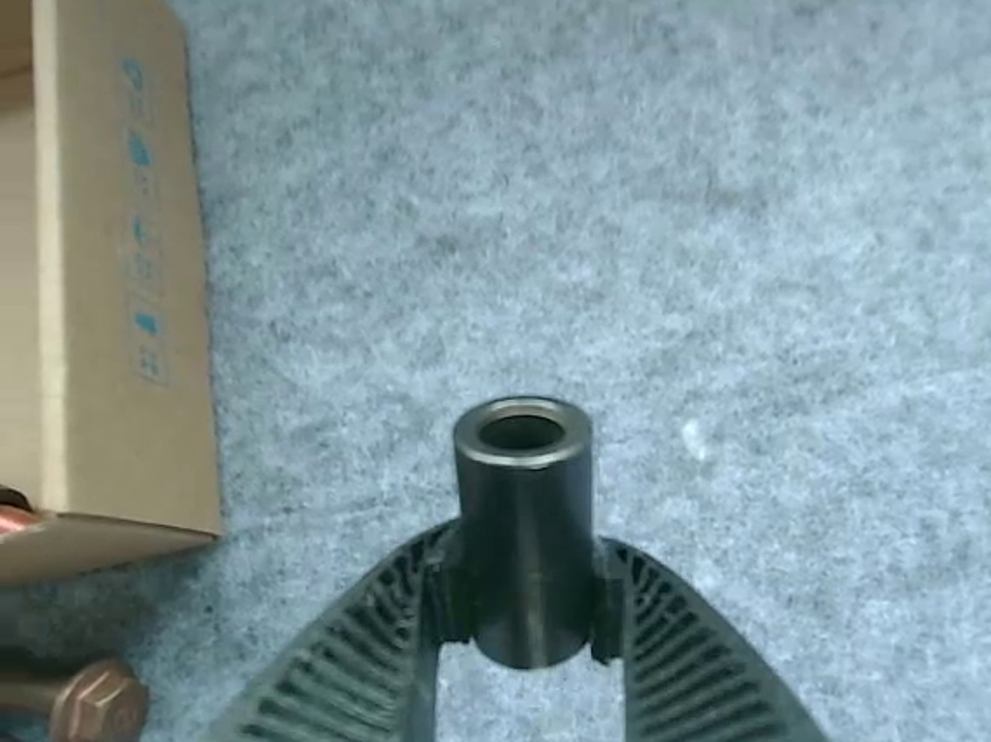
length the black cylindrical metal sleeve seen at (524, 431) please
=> around 39 mm
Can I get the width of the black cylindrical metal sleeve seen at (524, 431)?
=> around 18 mm
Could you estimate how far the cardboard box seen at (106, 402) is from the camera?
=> around 157 mm
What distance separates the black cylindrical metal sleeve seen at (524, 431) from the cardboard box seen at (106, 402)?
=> around 96 mm
